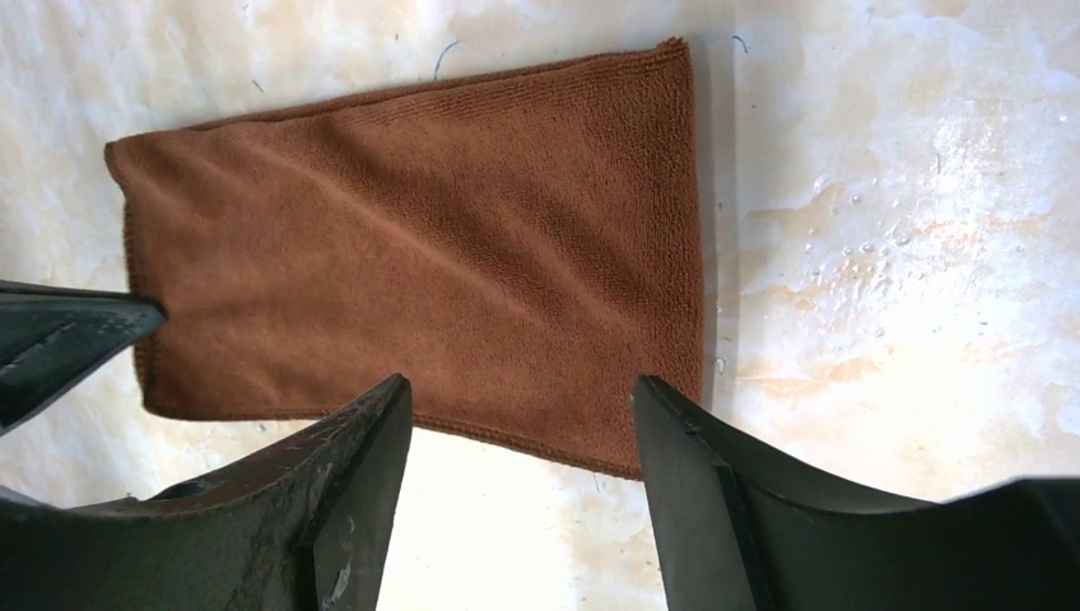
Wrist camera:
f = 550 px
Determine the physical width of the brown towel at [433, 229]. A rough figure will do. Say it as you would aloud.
Fifteen centimetres.
